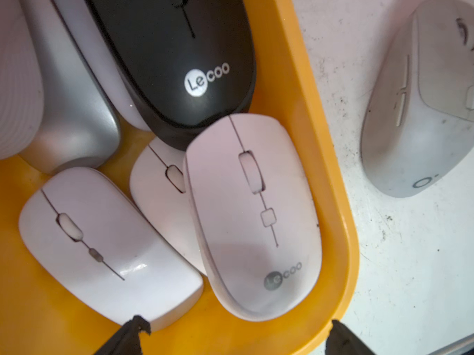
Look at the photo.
wrist camera: gripper needs up or down to point at the silver mouse at [70, 106]?
(a) up
(b) down
-> a
wrist camera: gripper needs up or down to point at the white Lecoo mouse at [254, 222]?
(a) up
(b) down
-> a
wrist camera: gripper needs up or down to point at the black mouse at [183, 63]?
(a) down
(b) up
-> b
